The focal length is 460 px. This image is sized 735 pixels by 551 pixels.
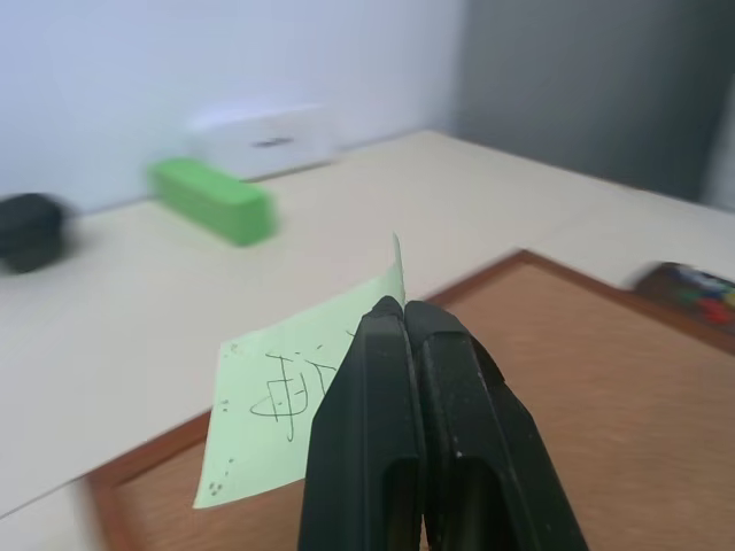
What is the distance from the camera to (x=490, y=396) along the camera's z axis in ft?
0.217

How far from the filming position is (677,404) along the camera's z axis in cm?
27.5

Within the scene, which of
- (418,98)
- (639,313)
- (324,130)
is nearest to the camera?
(639,313)

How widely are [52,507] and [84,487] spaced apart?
2.1 cm

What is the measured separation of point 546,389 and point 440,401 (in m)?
0.251

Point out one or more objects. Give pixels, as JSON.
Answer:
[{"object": "small pale green paper note", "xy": [300, 397]}]

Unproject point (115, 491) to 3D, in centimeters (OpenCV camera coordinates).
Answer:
(-13.0, 10.9, 23.0)

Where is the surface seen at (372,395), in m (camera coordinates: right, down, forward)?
(0.001, 0.016, 0.062)

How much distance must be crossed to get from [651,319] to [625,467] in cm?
15.1

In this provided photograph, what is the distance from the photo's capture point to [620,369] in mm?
301

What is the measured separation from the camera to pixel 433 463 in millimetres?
60

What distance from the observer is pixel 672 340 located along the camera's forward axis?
0.326 m

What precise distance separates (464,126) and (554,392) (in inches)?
27.02

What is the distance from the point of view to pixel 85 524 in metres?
0.224

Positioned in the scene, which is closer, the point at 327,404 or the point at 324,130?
the point at 327,404

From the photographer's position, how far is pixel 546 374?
29.7 cm

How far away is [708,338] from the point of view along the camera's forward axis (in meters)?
0.327

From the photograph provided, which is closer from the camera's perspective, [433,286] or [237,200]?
[433,286]
